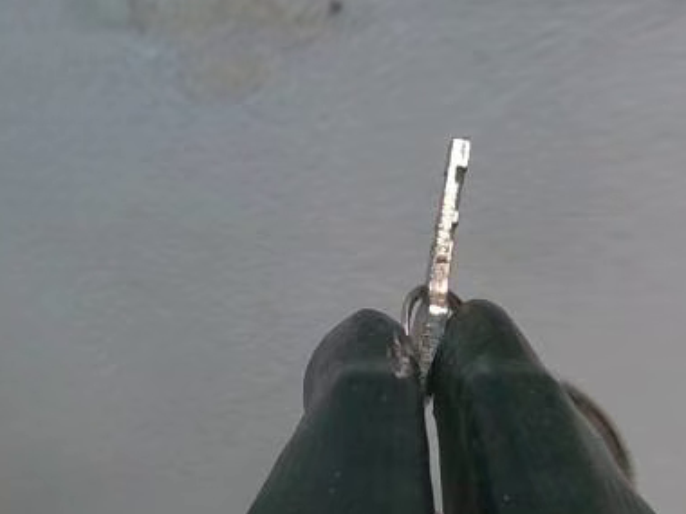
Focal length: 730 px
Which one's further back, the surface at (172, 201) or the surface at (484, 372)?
the surface at (172, 201)
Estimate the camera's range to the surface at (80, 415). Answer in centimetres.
around 43.4 cm
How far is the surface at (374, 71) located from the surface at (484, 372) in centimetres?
around 25.4 cm
